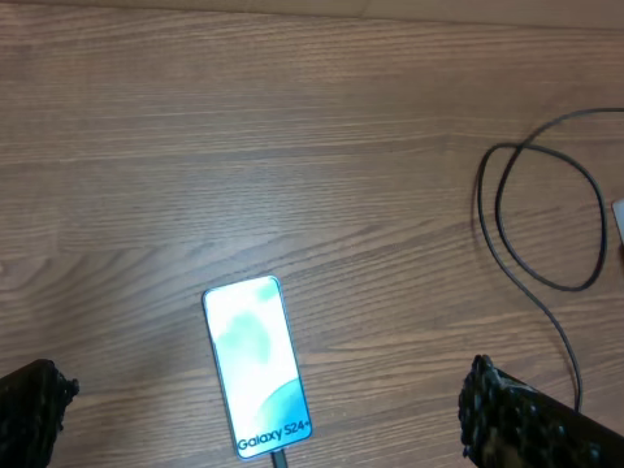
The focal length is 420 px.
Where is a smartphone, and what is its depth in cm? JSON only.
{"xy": [265, 403], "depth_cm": 39.6}
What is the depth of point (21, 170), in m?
0.39
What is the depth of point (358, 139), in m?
0.48
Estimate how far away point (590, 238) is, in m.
0.54
